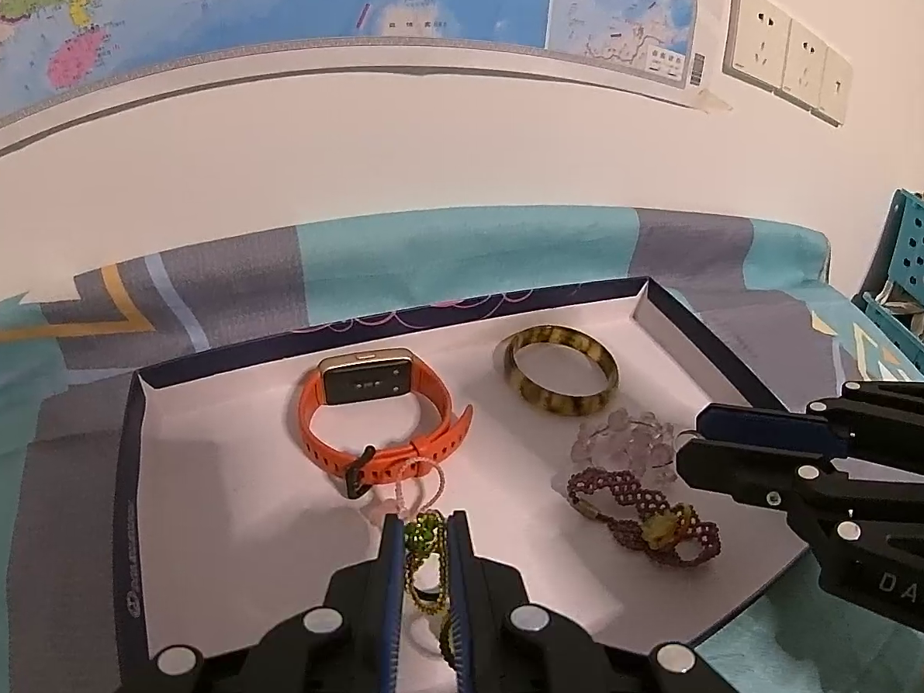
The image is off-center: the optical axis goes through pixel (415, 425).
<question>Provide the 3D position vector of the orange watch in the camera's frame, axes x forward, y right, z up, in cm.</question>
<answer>[21.2, -2.6, 1.3]</answer>
